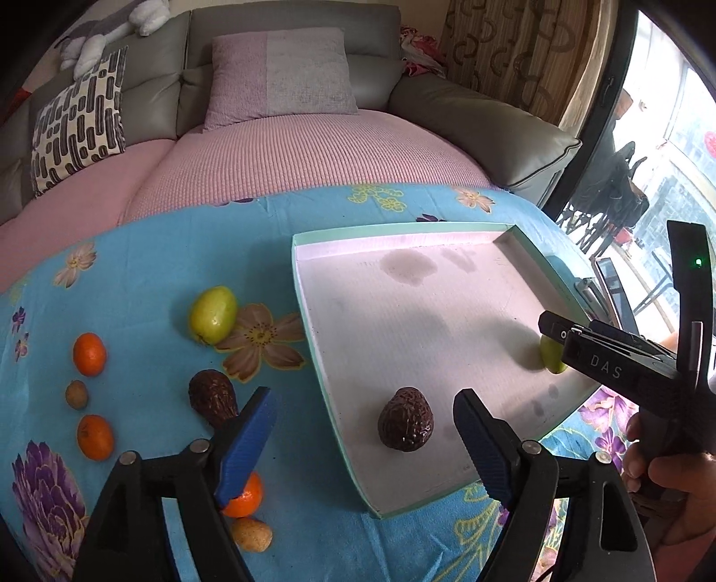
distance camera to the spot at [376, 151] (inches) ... 17.4
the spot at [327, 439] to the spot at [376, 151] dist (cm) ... 47.4
